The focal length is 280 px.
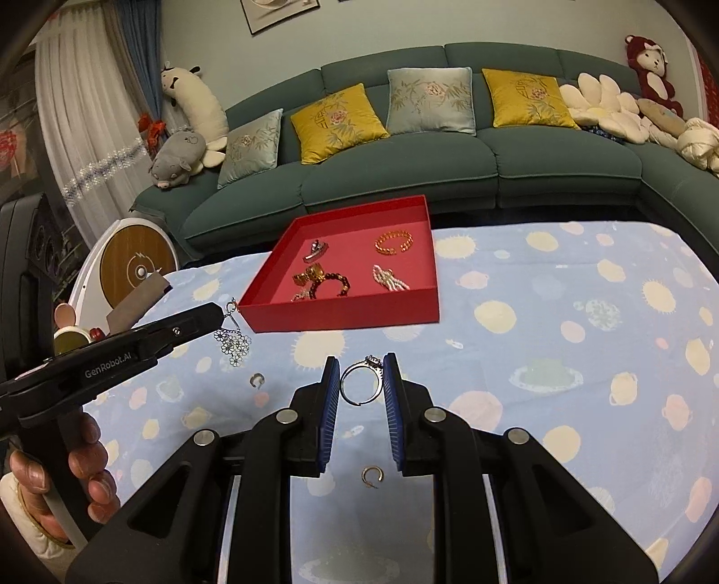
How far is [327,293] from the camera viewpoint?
37.7 cm

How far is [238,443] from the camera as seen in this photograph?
0.07 meters

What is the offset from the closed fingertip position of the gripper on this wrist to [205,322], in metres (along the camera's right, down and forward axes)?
(-0.098, -0.017, 0.024)

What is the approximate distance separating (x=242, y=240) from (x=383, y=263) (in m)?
0.97

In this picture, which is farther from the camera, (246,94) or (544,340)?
(246,94)

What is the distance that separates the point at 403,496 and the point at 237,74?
7.056ft

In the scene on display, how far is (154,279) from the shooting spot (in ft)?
1.90

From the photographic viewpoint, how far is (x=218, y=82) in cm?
133.3

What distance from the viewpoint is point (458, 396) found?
0.22m

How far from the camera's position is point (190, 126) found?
146.2 cm

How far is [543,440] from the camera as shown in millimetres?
160

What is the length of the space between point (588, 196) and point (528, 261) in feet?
2.62

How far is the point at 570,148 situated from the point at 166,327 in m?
1.15

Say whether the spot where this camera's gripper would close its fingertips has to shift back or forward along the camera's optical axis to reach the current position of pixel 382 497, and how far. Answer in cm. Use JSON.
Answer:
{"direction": "forward", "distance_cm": 3.7}

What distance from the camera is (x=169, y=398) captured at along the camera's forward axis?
290 millimetres

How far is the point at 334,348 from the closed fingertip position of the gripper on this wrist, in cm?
17.3

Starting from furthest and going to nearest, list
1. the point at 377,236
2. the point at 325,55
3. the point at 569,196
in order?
the point at 325,55
the point at 569,196
the point at 377,236

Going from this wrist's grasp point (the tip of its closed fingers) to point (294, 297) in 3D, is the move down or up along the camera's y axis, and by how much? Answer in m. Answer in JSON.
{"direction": "up", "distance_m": 0.028}

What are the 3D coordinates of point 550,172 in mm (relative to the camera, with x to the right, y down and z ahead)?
(636, -397, 701)

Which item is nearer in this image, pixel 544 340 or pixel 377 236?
pixel 544 340

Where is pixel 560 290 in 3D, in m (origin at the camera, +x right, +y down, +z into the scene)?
(0.238, -0.001, 0.266)

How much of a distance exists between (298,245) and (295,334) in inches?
8.54

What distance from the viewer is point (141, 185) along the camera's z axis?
3.931 ft

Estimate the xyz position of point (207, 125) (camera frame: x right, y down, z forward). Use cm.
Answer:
(-102.2, -111.9, 140.5)

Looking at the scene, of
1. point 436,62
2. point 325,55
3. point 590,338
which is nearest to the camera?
point 590,338

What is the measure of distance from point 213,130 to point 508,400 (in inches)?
79.72

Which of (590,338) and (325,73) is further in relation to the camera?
(325,73)
